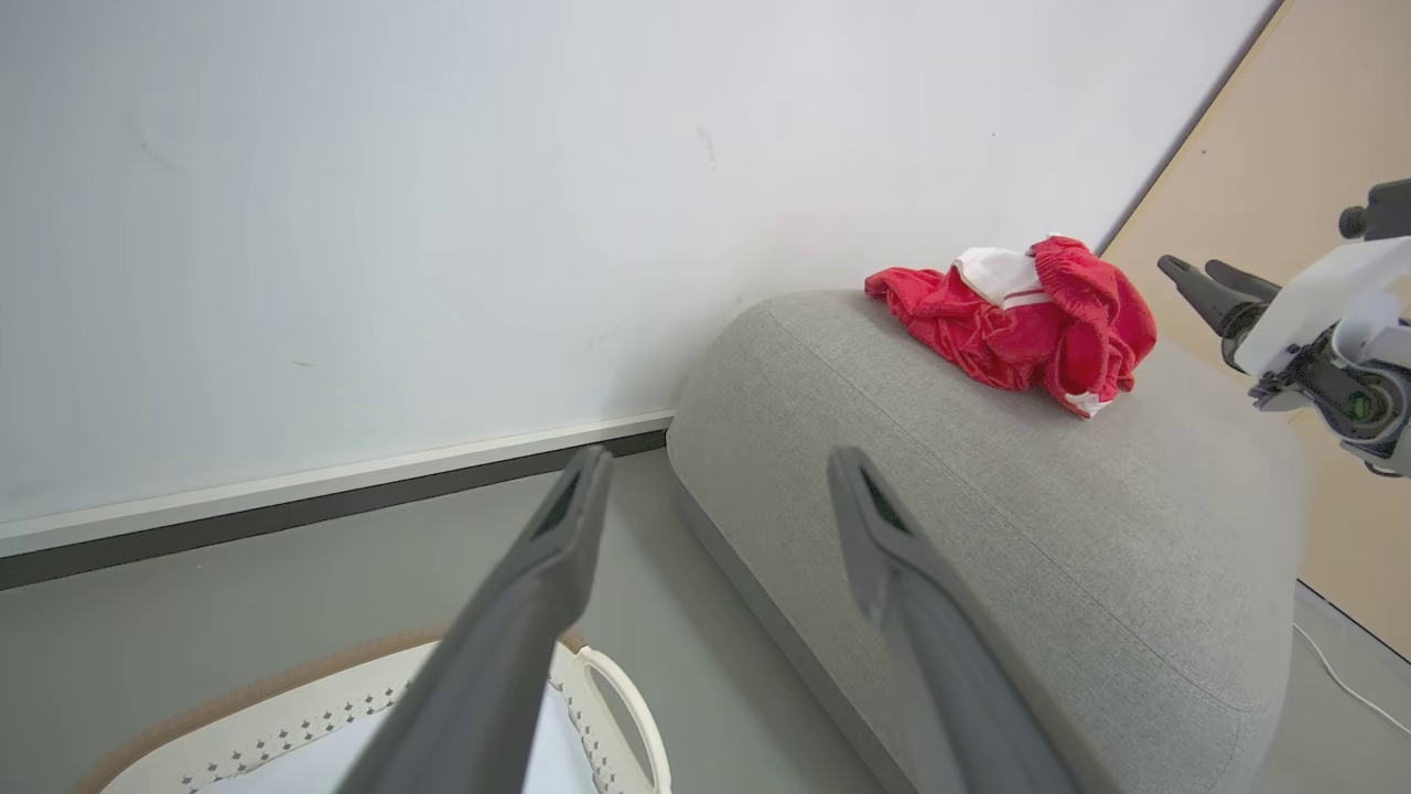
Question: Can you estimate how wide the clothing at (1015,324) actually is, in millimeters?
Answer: 131 millimeters

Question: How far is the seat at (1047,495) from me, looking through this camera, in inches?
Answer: 15.9 inches

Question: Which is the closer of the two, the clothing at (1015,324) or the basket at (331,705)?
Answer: the basket

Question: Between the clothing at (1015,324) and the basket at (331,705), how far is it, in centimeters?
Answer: 58.5 centimeters

